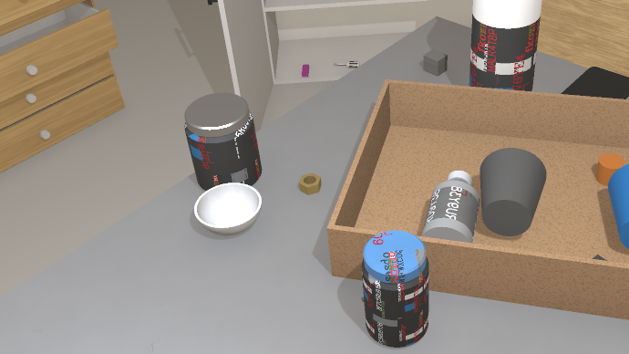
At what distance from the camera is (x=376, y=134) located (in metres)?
0.983

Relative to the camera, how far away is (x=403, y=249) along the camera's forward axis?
28.79 inches

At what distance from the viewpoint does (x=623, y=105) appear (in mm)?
950

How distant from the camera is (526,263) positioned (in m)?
0.768

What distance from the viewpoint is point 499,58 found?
985 mm

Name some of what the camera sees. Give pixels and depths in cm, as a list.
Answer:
- bottle (453, 209): 84.5 cm
- bowl (228, 208): 96.4 cm
- jar (396, 288): 71.8 cm
- nut (310, 183): 99.5 cm

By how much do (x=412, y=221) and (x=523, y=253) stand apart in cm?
18.3

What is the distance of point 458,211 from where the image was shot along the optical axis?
844 mm

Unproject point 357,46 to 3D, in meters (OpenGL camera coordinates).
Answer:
(0.150, 0.449, -2.612)

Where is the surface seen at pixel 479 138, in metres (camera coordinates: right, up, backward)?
(0.227, 0.053, -1.033)

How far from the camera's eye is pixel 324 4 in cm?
231.0

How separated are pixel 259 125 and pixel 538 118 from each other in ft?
4.526

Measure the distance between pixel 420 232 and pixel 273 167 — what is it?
23.5 centimetres

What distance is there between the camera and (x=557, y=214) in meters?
0.904
